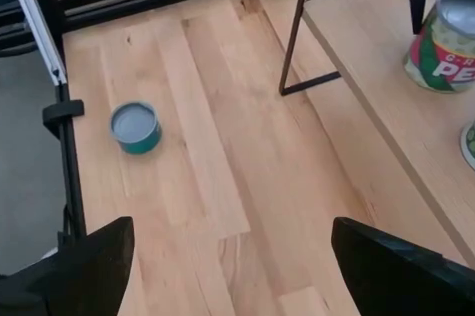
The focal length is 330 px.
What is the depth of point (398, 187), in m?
0.396
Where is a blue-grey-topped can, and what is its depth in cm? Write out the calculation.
Pixel: (135, 127)
Edges: (126, 103), (144, 152)
Size in pixels = √((144 - 126)² + (152 - 103)²) = 52 px
True size ≈ 7.1 cm
Depth = focal length × true size / size in pixels = 330 × 7.1 / 52 = 45.1 cm
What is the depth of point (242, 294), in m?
0.364
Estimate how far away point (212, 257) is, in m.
0.382
